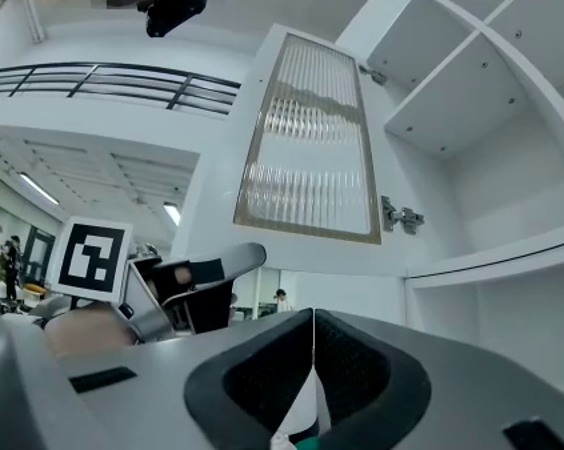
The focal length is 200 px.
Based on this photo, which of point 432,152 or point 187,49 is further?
point 187,49

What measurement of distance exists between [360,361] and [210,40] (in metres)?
3.91

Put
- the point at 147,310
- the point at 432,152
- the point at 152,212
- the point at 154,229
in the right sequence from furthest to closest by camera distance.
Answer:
the point at 154,229 > the point at 152,212 > the point at 432,152 > the point at 147,310

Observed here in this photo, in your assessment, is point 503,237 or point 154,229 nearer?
point 503,237

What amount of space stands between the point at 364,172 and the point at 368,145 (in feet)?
0.23

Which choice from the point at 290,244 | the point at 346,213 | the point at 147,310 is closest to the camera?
the point at 147,310

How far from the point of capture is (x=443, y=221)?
0.34 metres

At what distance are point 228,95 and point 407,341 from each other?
2796 mm

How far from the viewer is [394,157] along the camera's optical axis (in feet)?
1.15

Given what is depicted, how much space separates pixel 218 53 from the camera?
2.43 m

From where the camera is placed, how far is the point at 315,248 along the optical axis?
0.25 m

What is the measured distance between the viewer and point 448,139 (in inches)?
13.61

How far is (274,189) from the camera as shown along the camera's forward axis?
267 mm

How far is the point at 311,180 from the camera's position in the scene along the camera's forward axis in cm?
28.5

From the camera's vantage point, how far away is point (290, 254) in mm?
242

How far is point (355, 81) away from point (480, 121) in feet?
1.03

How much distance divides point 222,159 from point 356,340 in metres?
0.26

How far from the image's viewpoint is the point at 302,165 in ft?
0.95

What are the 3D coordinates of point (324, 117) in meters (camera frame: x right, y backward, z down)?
(0.075, -0.337, -0.199)

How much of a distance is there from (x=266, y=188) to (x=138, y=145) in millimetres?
2122

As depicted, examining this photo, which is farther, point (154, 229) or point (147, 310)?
point (154, 229)

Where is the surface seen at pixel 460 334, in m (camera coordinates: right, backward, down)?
(0.306, -0.249, 0.204)

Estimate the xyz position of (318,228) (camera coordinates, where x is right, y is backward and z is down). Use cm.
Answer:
(4.7, -26.3, 0.5)
